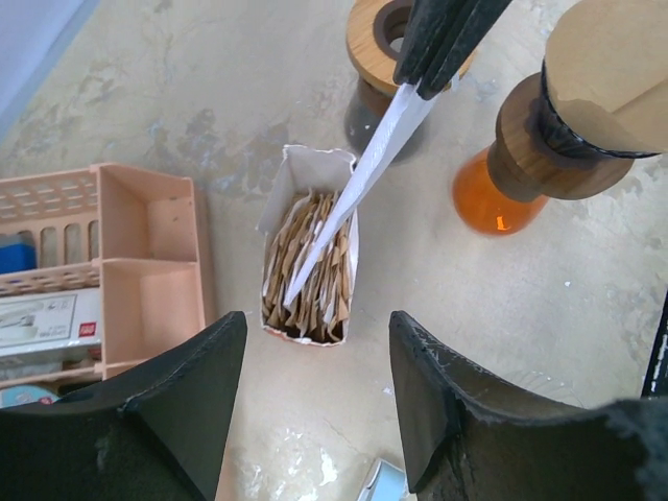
In this image, the depth of the white paper filter at (365, 173) is roughly 12.5 centimeters.
Seen from the camera, the spot at pixel (120, 86) lies at a depth of 44.9 centimeters.
For the spot at pixel (294, 146) versus the spot at pixel (370, 422), the deeper object is the spot at pixel (370, 422).
By my estimate, the open filter box at (330, 288) is 27.0 centimeters from the camera.
From where the picture was taken, the spot at pixel (368, 442) is about 37.1 centimeters away.
The estimated depth of the spot at pixel (60, 242) from the camera is 40.1 centimeters.
As the crow flies, the open filter box at (330, 288) to the spot at pixel (368, 442) is 18.4 centimeters.
